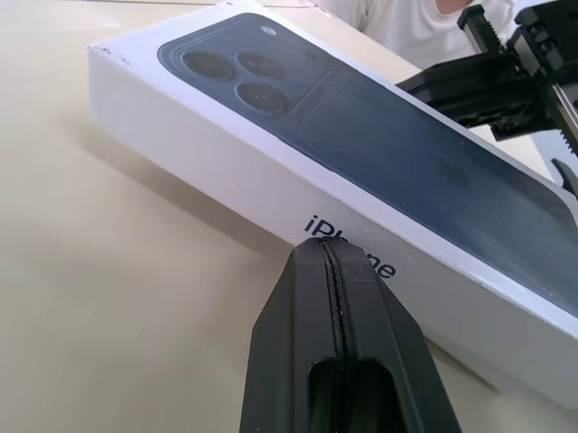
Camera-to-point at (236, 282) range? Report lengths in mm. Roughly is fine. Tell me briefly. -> Roughly 112 mm.
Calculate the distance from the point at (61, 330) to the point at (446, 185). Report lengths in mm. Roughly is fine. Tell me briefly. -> Close to 118 mm.
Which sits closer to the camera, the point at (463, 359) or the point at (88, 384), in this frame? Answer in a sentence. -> The point at (88, 384) is closest.
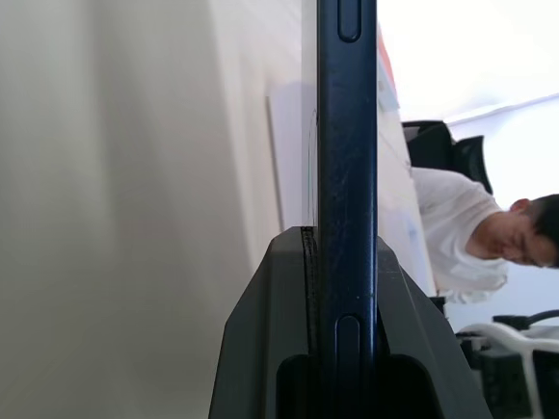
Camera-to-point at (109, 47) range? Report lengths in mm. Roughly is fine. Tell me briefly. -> Roughly 116 mm.
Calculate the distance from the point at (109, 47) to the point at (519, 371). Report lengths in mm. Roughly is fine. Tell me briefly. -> Close to 256 mm.
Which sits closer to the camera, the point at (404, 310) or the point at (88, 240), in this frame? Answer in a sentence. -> The point at (404, 310) is closest.
